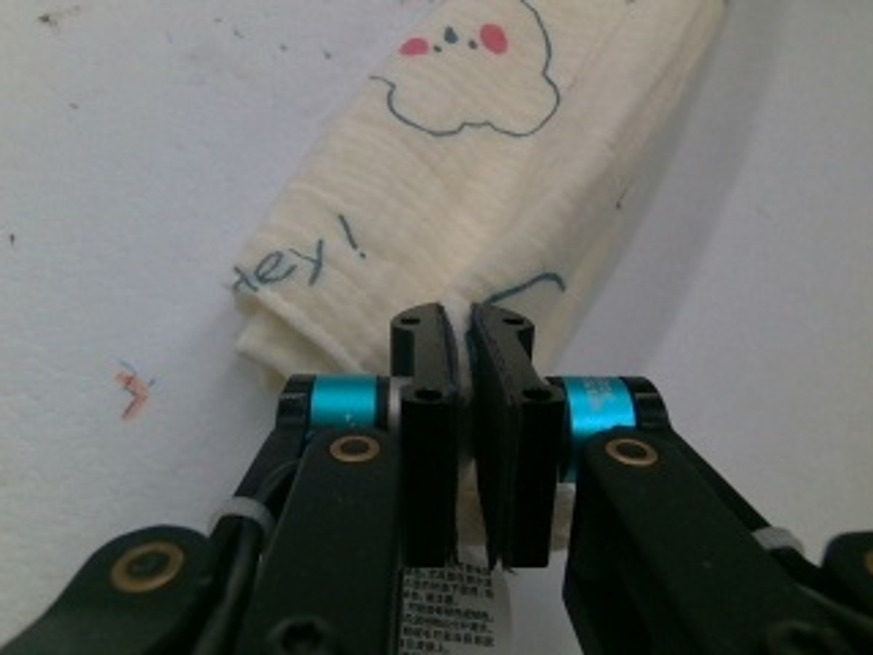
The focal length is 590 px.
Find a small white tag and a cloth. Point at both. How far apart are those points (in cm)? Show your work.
Small white tag: pixel (456, 601), depth ~ 8.8 cm
Cloth: pixel (443, 206), depth ~ 14.5 cm
Difference in the image plane ~ 7.1 cm
Depth difference = 14.5 - 8.8 = 5.7 cm
Total distance = sqrt(difference in the image plane**2 + depth difference**2) = sqrt(7.1**2 + 5.7**2) = 9.1 cm
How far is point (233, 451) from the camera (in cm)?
11.9
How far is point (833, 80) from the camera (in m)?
0.197
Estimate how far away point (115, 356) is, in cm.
12.8
